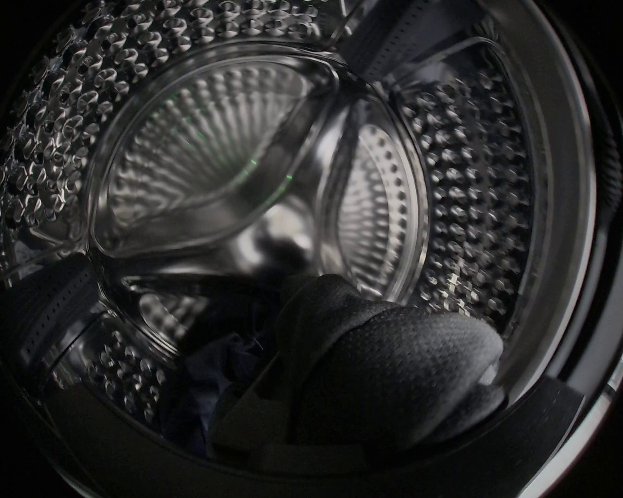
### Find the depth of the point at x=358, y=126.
0.205 m

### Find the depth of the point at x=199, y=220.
0.154 m

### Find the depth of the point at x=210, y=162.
0.152 m

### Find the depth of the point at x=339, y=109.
0.188 m

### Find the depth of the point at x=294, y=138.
0.172 m

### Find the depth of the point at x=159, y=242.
0.150 m

